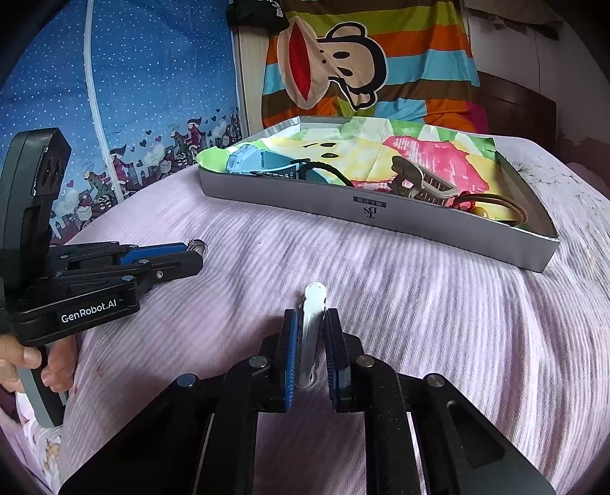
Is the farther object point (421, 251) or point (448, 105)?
point (448, 105)

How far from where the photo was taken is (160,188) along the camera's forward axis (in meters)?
0.220

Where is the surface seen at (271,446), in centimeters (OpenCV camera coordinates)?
(-1.5, 7.9, 7.3)

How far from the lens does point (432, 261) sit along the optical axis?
0.431ft

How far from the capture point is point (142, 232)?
6.73 inches

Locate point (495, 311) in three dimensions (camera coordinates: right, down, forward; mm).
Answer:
(106, 30, 97)

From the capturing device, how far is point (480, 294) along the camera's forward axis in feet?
0.351

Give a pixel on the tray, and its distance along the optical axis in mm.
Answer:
[305, 198], 176 mm

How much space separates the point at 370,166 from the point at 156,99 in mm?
876

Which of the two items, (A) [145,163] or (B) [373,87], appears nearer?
(A) [145,163]

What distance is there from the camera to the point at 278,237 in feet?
0.540

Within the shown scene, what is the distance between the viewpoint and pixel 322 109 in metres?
1.050

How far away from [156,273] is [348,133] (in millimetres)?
335

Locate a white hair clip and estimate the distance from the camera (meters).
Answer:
(315, 299), 0.120 meters

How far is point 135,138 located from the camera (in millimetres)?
585

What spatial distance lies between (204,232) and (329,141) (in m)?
0.243

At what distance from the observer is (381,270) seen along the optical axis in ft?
0.438

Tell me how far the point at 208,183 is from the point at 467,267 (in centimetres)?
23.4

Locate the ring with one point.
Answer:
[198, 246]

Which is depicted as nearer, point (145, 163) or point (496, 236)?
point (496, 236)
